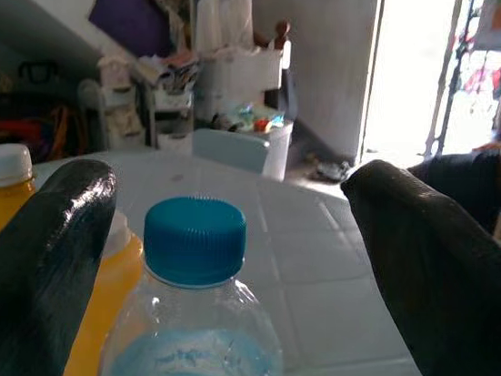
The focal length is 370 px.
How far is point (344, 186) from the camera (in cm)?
10.6
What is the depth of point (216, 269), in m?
0.104
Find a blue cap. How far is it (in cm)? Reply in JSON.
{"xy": [195, 240], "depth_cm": 10.1}
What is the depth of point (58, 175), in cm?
8.7
